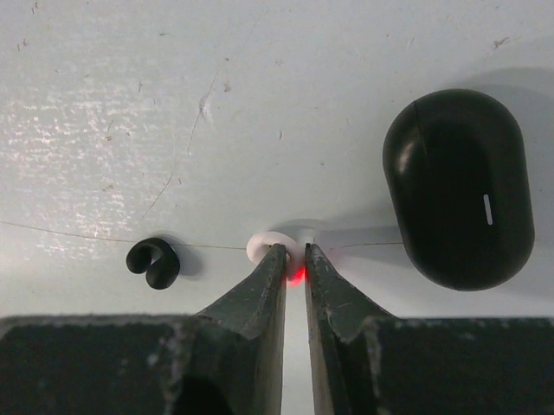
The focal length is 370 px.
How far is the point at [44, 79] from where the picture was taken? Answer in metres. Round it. 0.17 metres
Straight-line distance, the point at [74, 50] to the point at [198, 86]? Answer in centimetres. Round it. 6 centimetres
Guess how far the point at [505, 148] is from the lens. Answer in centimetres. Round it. 10 centimetres
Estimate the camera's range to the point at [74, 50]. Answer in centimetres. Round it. 15 centimetres
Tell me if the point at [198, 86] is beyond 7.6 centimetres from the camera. yes
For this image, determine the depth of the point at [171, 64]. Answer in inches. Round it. 6 inches
